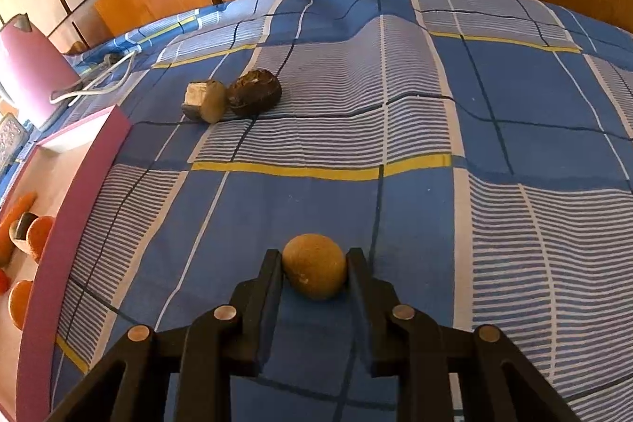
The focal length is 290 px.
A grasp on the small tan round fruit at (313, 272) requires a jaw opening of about 1.0 in.
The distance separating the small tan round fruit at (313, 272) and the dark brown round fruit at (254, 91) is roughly 5.5 in.
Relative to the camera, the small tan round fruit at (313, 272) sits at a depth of 4.1 in.
